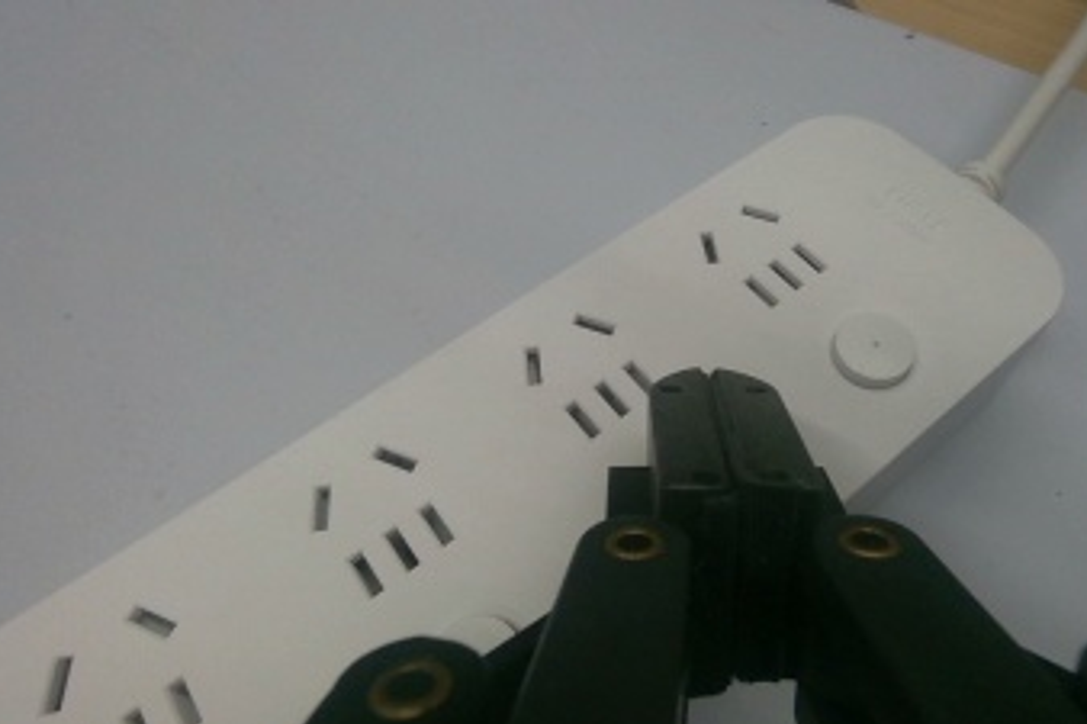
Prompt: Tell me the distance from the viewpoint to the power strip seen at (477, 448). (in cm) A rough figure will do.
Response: 12cm

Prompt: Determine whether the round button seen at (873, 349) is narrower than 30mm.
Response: Yes

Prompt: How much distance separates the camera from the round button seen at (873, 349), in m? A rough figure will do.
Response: 0.12m

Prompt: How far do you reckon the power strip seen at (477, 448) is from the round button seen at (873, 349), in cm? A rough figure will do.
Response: 7cm

